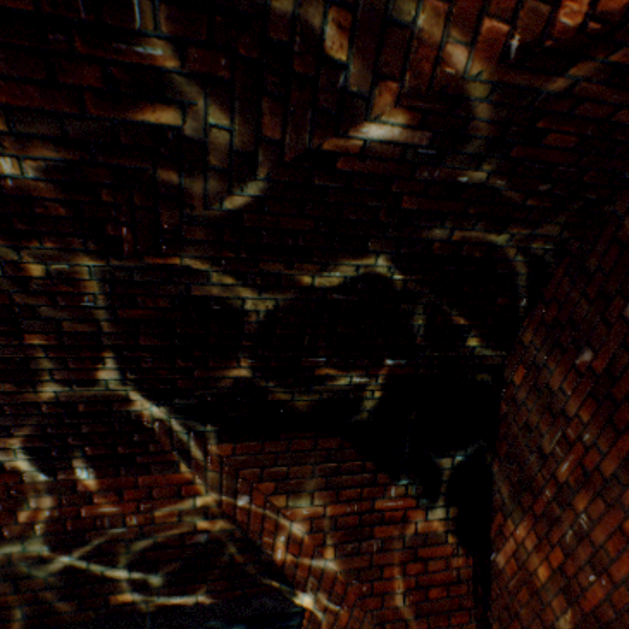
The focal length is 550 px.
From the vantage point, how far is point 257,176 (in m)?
2.15

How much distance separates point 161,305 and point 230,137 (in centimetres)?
92

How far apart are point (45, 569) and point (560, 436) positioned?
10.3ft

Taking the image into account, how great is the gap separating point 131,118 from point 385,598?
3094 mm

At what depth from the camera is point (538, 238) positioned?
258cm

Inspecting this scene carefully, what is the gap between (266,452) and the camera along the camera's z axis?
128 inches

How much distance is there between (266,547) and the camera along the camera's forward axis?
3.68 m

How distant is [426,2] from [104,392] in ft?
7.55

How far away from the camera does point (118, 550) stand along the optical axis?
3549mm

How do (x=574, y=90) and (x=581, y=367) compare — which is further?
(x=581, y=367)

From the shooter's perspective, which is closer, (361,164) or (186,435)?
(361,164)

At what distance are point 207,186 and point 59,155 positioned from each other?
1.63ft

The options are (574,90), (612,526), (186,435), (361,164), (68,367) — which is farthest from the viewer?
(186,435)

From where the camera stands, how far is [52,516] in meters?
3.34

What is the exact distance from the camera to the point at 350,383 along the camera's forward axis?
3.17 metres

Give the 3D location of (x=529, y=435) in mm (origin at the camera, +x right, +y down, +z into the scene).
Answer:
(1239, 696, 2965)

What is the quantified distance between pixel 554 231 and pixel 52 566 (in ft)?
11.4

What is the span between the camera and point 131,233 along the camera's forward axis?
7.87ft

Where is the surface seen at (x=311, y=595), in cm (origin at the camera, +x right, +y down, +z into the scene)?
(-1, 200, 379)

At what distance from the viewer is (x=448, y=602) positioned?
11.6 ft

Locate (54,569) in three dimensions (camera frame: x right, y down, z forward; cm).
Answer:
(-156, 158, 353)

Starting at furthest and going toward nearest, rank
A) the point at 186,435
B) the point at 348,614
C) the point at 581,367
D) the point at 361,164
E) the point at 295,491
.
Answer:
the point at 348,614, the point at 295,491, the point at 186,435, the point at 581,367, the point at 361,164

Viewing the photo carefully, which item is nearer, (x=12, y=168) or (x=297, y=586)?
(x=12, y=168)
